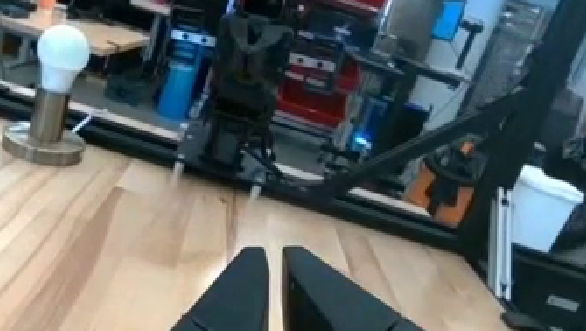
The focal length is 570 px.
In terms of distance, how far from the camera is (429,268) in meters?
0.720

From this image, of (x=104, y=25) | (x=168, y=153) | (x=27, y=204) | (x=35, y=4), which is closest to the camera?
(x=27, y=204)

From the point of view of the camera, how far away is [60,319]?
377 millimetres

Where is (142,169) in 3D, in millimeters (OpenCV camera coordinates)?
(-192, 5, 704)

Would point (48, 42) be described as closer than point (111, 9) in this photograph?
Yes

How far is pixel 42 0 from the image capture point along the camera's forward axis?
6.990 feet

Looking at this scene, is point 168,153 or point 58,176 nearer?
point 58,176

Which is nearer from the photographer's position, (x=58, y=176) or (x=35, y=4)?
(x=58, y=176)

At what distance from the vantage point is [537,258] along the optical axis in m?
0.848

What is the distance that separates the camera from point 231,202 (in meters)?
0.704

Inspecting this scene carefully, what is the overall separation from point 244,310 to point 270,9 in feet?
1.831

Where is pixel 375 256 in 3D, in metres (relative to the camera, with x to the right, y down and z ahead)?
(0.096, 0.110, 0.694)

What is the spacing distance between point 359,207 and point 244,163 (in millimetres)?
171

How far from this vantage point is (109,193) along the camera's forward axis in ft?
1.973

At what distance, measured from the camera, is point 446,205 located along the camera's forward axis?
2.971 feet

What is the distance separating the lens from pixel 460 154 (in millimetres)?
854

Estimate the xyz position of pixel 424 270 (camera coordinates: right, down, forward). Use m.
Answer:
(0.157, 0.128, 0.708)

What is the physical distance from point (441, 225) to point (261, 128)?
1.004 feet

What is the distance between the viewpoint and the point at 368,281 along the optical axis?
62.1 cm

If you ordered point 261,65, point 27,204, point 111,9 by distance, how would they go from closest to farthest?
point 27,204
point 261,65
point 111,9

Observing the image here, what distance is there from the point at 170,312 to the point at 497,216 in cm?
49.4

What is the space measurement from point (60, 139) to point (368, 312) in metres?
0.645

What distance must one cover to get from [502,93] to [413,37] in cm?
340.1
